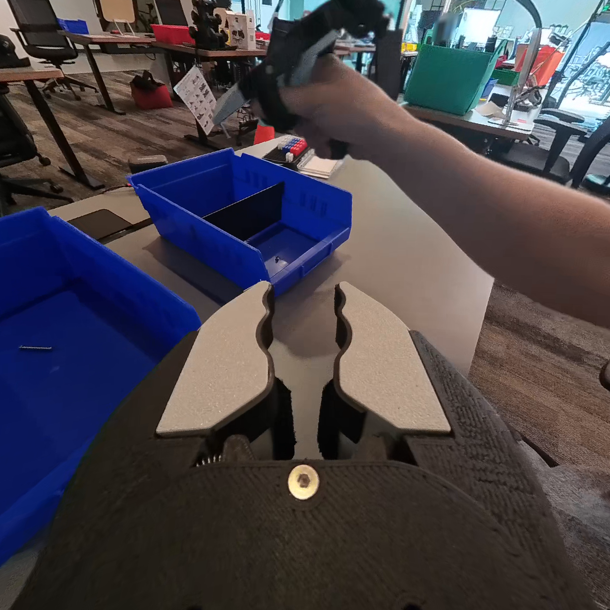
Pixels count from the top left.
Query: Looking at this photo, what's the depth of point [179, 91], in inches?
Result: 85.1 in.
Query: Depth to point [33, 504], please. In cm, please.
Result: 17.2 cm.
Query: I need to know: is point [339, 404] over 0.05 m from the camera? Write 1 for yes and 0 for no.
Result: 1
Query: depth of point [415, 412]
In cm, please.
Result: 6.6 cm.
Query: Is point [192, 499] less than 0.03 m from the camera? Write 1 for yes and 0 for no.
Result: 0
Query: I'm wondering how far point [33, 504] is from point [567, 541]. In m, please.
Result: 0.422 m.
